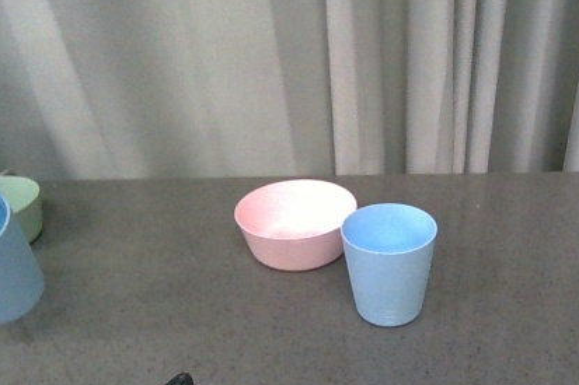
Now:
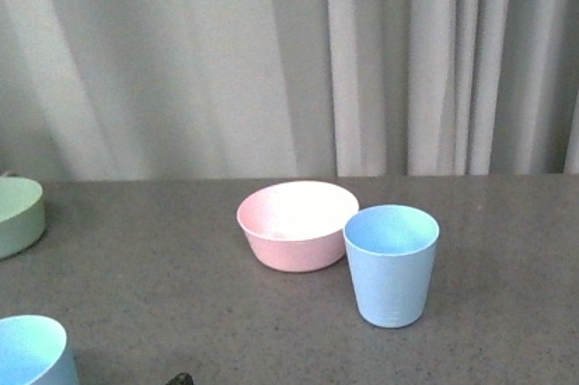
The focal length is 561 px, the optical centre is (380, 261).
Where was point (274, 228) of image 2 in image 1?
[271, 227]
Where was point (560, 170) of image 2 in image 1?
[558, 168]
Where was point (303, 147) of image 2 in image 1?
[301, 146]
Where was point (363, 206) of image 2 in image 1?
[361, 204]
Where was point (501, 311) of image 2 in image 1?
[499, 310]
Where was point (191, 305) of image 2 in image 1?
[188, 305]
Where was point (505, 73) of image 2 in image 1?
[503, 71]
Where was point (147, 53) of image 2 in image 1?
[145, 52]
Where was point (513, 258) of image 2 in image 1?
[512, 256]
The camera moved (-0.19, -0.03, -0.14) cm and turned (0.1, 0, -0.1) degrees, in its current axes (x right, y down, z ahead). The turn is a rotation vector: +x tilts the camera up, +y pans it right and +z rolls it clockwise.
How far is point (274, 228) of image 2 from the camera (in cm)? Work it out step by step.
In image 1: (271, 227)
Lens distortion: small
With the camera's turn undone = (271, 227) rotated by (-0.1, 0, 0.1) degrees = (271, 228)
Parallax in x = 271 - 274 = -3 px, too small to triangulate
Estimated depth ≈ 58.7 cm
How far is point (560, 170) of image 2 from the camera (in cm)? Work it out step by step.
In image 1: (558, 168)
Lens distortion: small
With the camera's turn undone = (558, 168) rotated by (-0.1, 0, 0.1) degrees = (558, 169)
Parallax in x = 558 - 560 = -2 px, too small to triangulate
Estimated depth ≈ 75.3 cm
